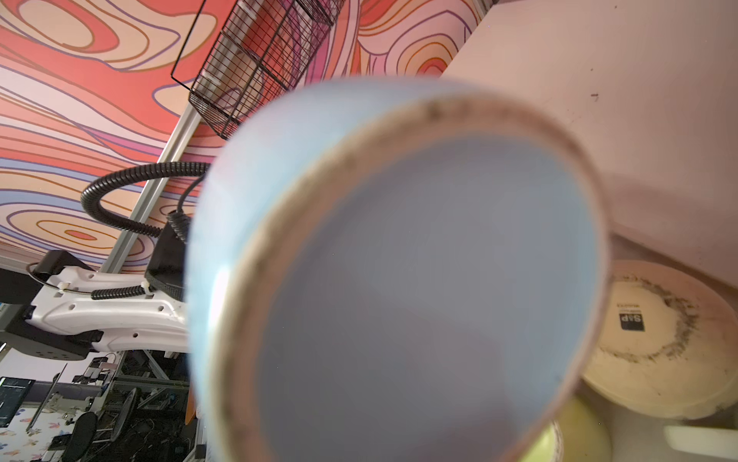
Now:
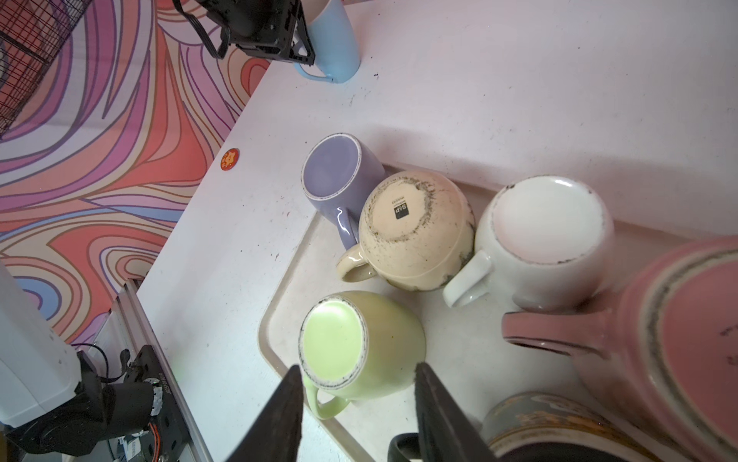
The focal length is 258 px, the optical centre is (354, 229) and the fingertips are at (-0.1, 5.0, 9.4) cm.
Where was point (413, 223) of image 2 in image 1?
[650, 346]
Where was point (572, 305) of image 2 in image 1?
out of view
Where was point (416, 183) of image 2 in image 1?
[665, 295]
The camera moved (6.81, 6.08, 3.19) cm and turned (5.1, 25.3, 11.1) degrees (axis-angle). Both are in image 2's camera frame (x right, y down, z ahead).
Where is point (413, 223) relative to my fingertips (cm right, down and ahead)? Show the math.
Same point in image 1: (650, 346)
Lens distortion: small, but non-square pixels can throw off triangulation
Depth by eye ≈ 19.3 cm
Right of the camera = (x − centre x) × depth ÷ focal length = (413 − 354) × 19.3 ÷ 258 = 4.4 cm
Down from the camera = (y − centre y) × depth ÷ focal length = (223 − 229) × 19.3 ÷ 258 = -0.4 cm
Offset = (right, down, depth) − fingertips = (4.4, -0.4, 19.3) − (-0.1, 5.0, 9.4) = (4.5, -5.4, 9.9) cm
Between the fingers? no
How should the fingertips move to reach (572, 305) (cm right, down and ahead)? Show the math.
Same point in image 1: out of view, so can't triangulate
Depth by eye ≈ 15.8 cm
Right of the camera ≈ 13.4 cm
Down from the camera ≈ 4.3 cm
Offset = (right, down, depth) − fingertips = (13.4, 4.3, 15.8) − (-0.1, 5.0, 9.4) = (13.5, -0.7, 6.4) cm
Between the fingers? no
